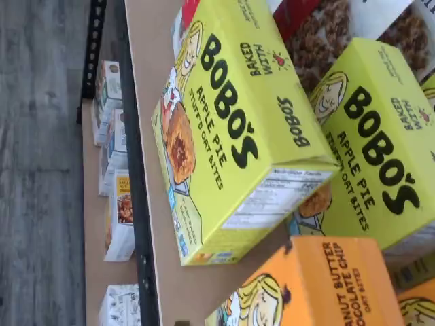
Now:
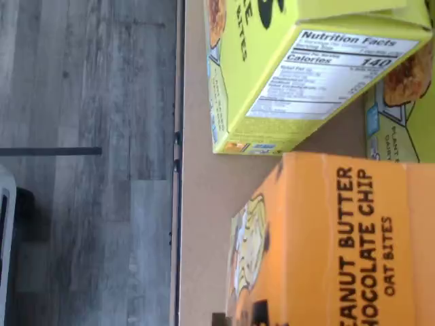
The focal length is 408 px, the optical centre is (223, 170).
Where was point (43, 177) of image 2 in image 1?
out of view
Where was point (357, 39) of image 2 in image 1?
[301, 172]
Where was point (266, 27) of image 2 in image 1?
[243, 168]
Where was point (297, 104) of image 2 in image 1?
[258, 216]
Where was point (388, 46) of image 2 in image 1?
[317, 175]
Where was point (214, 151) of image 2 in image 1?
[182, 264]
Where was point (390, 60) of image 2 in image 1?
[317, 183]
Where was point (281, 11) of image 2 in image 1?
[256, 159]
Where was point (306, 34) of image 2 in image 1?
[274, 170]
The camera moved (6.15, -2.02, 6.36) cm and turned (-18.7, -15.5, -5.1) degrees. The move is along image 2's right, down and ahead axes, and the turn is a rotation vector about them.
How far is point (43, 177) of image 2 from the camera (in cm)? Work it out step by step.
Same point in image 1: out of view, so can't triangulate
Depth ≈ 95.2 cm
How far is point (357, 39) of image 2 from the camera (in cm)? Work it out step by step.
Same point in image 1: (301, 172)
Lens distortion: small
Corrected for the turn = (301, 172) rotated by (18.7, 15.5, 5.1) degrees = (440, 40)
Disparity in x = 440 − 357 = 83 px
Pixels from centre = 440 − 223 = 217 px
Depth = (focal length × move right − pixels from centre × move ahead) ÷ disparity = (408 × 6.15 − 217 × 6.36) ÷ 83 = (2509.2 − 1380.12) ÷ 83 = 1129.08 ÷ 83 = 13.6 cm
